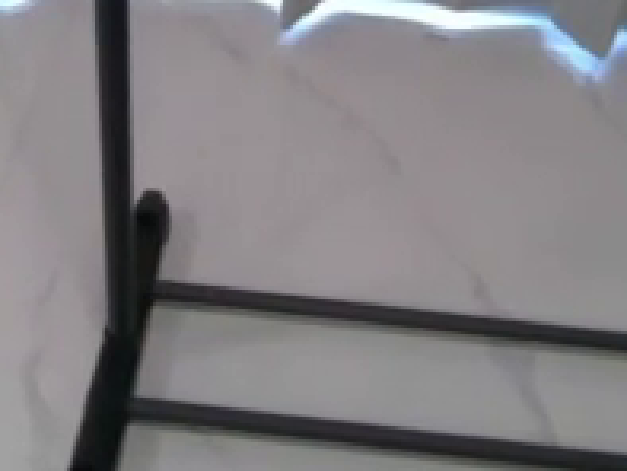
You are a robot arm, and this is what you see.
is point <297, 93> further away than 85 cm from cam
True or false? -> True
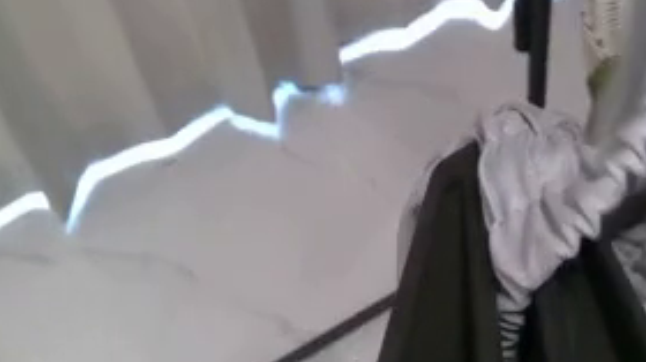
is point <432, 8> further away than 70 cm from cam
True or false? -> True
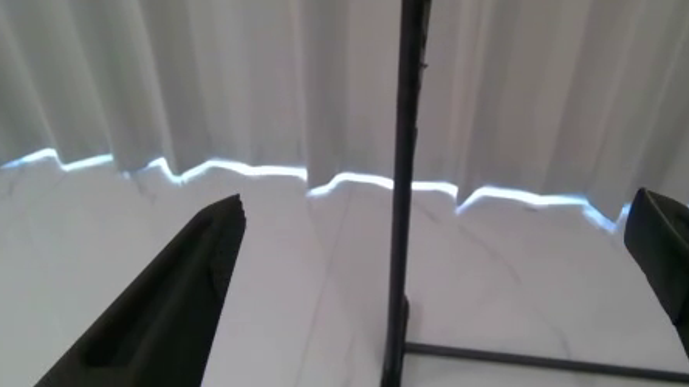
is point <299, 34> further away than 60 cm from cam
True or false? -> True
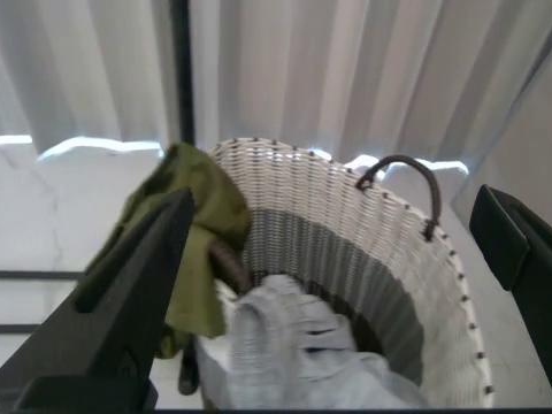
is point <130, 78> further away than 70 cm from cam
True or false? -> True
